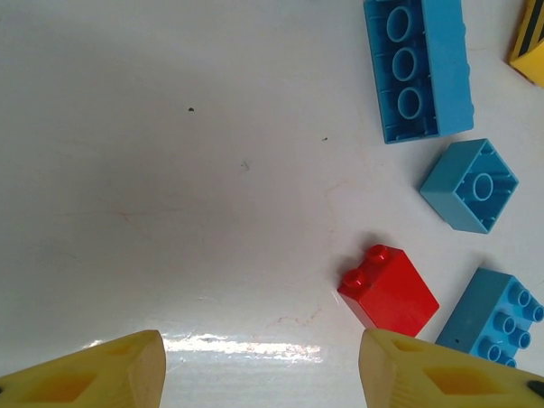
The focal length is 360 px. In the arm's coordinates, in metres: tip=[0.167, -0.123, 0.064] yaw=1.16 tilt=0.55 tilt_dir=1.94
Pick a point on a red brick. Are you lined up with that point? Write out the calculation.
Red brick: pixel (389, 289)
Where the gripper would land: (209, 296)
Offset right in the image ≈ 0.075 m
Offset up in the image ≈ -0.002 m
Image right, in the arm's axes = (cos(yaw), sin(yaw)) = (cos(1.16), sin(1.16)) = (0.399, 0.917)
Image up, in the arm's axes = (-sin(yaw), cos(yaw)) = (-0.917, 0.399)
Move = offset right × image right + offset up × image up = 0.075 × (0.399, 0.917) + (-0.002) × (-0.917, 0.399) = (0.032, 0.068) m
New position = tip + move = (0.167, -0.123) + (0.032, 0.068) = (0.199, -0.055) m
Length of the move = √(0.032² + 0.068²) = 0.075 m
Lined up (within 0.02 m)? 0.075 ≥ 0.02, so no
